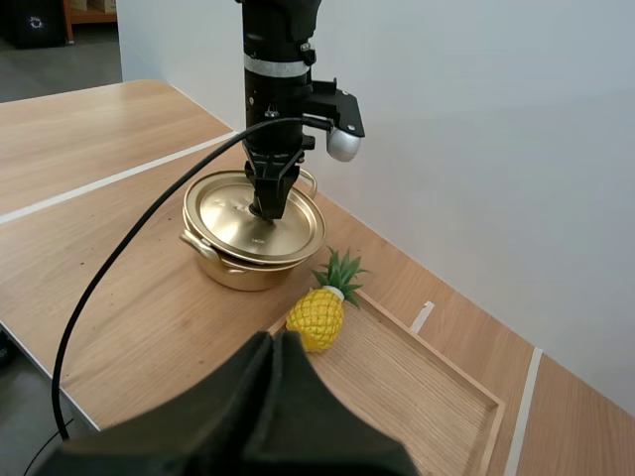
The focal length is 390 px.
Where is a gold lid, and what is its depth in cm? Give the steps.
Position in the image: (219, 198)
Endpoints: (184, 197), (322, 240)
Span in the image = √((322 - 184)² + (240 - 197)²) = 145 px
True span ≈ 16.9 cm
Depth = focal length × true span / span in the image = 390 × 16.9 / 145 = 45.5 cm
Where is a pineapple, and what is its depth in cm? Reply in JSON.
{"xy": [316, 316], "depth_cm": 39.8}
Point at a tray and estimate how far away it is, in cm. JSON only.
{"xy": [382, 371], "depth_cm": 44.3}
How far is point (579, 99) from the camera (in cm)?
39.9
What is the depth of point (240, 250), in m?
0.413
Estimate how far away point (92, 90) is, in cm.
64.8
